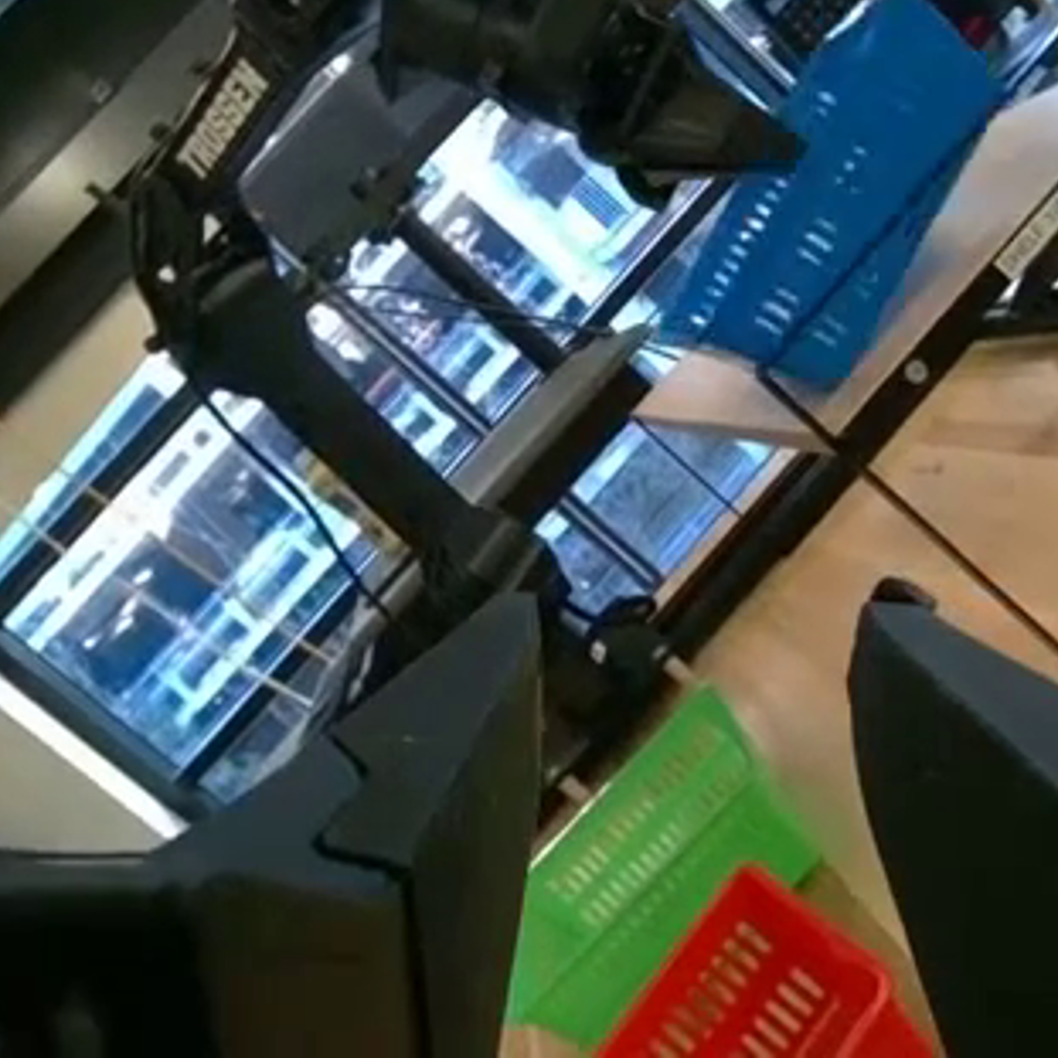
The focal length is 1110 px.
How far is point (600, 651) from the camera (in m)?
0.785
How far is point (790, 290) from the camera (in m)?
0.375
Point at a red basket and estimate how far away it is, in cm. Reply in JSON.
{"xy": [770, 991], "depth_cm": 39.6}
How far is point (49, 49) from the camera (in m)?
3.080
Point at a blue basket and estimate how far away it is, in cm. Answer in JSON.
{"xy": [807, 253], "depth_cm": 37.4}
